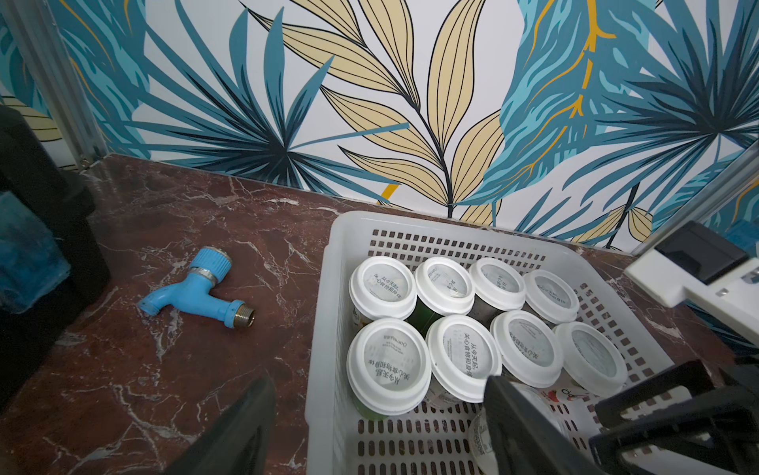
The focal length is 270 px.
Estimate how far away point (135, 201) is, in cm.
37.9
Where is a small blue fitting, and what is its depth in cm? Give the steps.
Pixel: (188, 295)
Edge pixels: (195, 314), (205, 247)
Size in the image = √((205 - 195)² + (314 - 247)²) = 68 px
Physical size ≈ 6.9 cm
Distance from the camera = focal length · physical size / size in the image = 270 · 6.9 / 68 = 27.4 cm
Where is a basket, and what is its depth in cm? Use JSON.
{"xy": [417, 442], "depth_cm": 25.2}
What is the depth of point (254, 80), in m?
0.412
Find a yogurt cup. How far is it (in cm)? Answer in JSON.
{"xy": [465, 357], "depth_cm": 25.0}
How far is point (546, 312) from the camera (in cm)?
31.9
